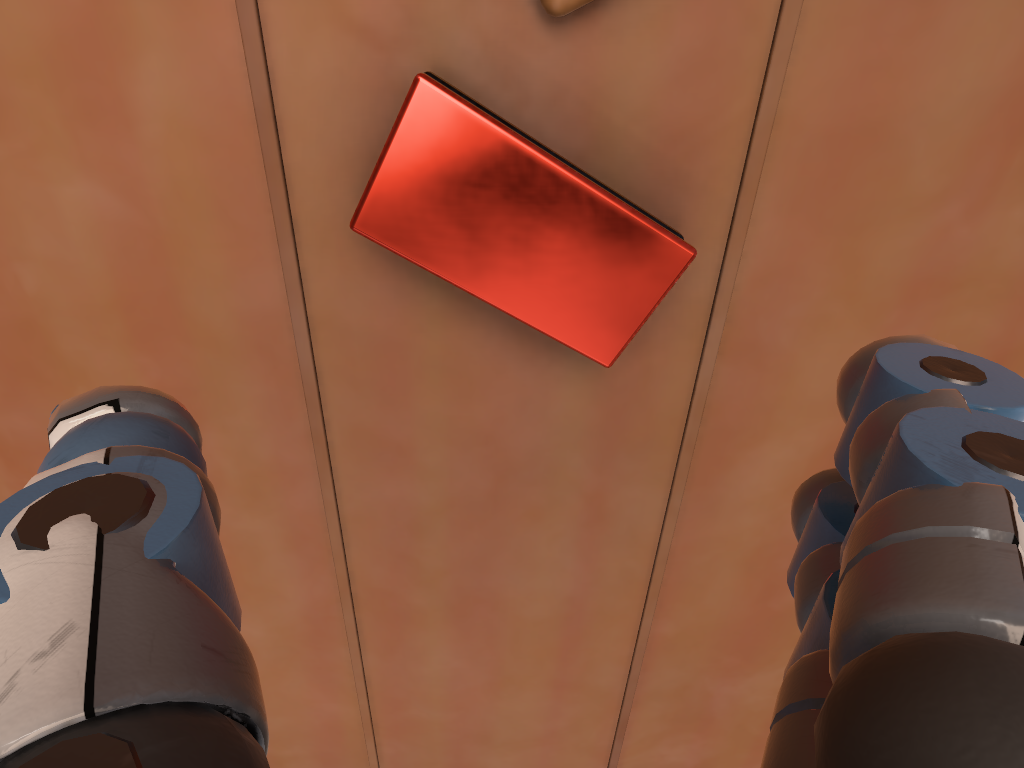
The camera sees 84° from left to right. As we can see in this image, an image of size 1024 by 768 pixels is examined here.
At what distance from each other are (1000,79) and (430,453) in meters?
0.237

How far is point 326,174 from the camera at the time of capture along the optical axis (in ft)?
0.619

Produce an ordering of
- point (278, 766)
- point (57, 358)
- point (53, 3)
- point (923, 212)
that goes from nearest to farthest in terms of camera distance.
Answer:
point (53, 3), point (923, 212), point (57, 358), point (278, 766)

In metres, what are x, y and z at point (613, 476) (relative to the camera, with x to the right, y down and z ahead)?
(0.046, 0.042, 0.255)

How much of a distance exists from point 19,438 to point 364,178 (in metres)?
0.191

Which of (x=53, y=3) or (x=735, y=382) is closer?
(x=53, y=3)

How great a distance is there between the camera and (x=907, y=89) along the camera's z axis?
0.178m

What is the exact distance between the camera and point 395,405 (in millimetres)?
235

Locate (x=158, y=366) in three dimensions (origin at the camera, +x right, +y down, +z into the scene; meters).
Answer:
(-0.140, -0.007, 0.224)

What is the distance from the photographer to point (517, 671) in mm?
327

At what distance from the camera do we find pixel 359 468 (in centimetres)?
25.1

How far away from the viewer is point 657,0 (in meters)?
0.165

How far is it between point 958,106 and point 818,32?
0.054m

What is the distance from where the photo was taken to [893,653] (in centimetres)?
4.9

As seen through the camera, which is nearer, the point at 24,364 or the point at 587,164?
the point at 587,164

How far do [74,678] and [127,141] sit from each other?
187mm

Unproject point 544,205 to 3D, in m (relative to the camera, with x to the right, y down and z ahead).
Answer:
(0.010, -0.054, 0.172)

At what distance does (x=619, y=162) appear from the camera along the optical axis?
0.188 meters

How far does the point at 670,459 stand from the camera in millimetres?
251

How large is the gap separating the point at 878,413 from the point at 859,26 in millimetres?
148

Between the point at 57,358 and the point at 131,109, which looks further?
the point at 57,358

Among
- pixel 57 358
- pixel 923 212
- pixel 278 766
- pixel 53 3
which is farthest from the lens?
pixel 278 766

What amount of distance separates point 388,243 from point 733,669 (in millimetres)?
308
